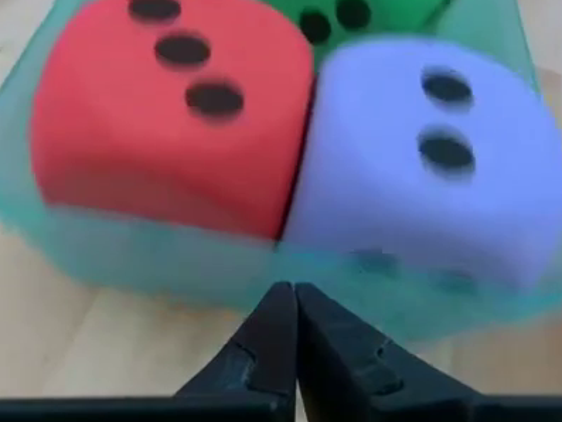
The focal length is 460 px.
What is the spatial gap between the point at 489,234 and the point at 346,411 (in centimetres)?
8.2

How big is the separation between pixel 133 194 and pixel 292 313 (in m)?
0.068

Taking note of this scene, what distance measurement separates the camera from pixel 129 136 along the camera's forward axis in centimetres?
12.2

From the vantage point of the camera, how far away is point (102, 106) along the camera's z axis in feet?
0.408

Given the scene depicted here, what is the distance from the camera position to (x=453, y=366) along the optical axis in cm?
18.8

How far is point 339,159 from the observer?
0.132m

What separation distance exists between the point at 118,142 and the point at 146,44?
3.5 cm

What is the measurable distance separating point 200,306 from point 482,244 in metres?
0.105

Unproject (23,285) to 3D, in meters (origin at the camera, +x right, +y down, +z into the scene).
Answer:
(-0.101, 0.029, 0.172)

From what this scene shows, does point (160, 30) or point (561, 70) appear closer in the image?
point (160, 30)

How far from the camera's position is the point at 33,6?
0.249 meters

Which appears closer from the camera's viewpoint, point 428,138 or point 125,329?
point 428,138

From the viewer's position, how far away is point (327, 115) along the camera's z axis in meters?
0.136

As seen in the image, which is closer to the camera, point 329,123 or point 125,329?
point 329,123

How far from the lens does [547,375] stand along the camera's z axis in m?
0.193

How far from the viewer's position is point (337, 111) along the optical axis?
0.445 feet

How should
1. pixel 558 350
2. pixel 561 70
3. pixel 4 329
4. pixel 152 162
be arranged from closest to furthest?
pixel 152 162
pixel 4 329
pixel 558 350
pixel 561 70

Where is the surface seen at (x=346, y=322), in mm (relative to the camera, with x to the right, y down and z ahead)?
(12, 20, 84)

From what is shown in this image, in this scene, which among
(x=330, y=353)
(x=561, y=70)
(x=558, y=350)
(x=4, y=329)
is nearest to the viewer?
(x=330, y=353)

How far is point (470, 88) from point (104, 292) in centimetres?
15.2

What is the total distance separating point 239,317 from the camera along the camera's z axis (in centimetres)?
18.1

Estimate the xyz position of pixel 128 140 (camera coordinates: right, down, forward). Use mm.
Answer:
(-42, -19, 122)

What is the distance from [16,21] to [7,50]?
0.022 metres
